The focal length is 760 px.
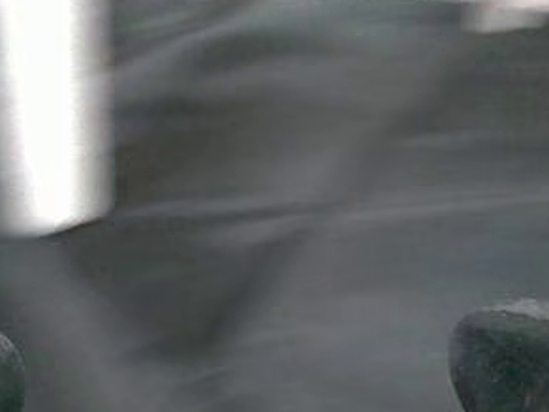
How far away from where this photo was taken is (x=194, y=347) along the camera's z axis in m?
0.182

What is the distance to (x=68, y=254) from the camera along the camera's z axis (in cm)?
20.9

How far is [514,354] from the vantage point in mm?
91

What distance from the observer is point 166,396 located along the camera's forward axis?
166 millimetres

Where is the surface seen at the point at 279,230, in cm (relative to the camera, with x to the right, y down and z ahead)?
(0.1, 0.8, 24.2)

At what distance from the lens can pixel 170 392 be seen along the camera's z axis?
6.60 inches

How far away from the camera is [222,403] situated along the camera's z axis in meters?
0.167

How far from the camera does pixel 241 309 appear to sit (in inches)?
7.79

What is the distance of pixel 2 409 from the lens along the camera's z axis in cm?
8.8
